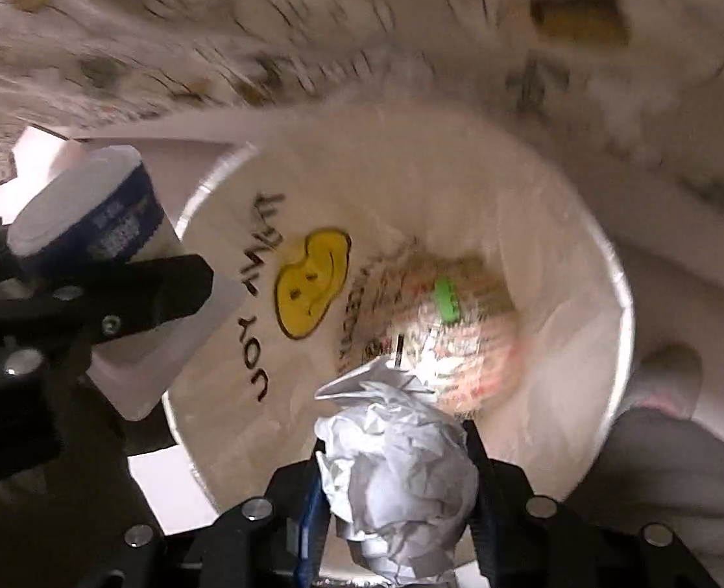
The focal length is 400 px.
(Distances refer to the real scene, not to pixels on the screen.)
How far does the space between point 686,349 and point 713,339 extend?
0.044m

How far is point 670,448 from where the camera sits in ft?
0.717

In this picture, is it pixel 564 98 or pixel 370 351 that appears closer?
pixel 564 98

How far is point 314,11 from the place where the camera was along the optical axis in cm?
11.6

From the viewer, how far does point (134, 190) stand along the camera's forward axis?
0.090 metres

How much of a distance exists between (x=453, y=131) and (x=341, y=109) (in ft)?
0.187

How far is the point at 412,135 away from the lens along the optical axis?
0.194 m

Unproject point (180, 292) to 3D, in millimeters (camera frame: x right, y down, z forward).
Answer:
(-52, -1, 106)

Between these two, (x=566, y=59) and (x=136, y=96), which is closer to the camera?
(x=566, y=59)

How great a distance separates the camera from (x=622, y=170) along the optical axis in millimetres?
161

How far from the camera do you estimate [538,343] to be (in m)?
0.290

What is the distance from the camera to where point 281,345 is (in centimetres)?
33.9

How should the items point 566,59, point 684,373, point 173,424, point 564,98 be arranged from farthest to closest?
point 684,373
point 173,424
point 564,98
point 566,59

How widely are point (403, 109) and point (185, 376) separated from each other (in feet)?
0.650

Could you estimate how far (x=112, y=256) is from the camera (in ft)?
0.288

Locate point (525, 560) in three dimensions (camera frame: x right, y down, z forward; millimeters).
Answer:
(30, 49, 57)

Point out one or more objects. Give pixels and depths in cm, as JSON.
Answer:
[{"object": "bin", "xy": [558, 292], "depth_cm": 21.2}, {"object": "crumpled white paper ball", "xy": [402, 484], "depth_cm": 7.5}, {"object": "cup", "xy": [97, 225], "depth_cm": 8.2}]

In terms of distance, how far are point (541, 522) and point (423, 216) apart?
257 millimetres
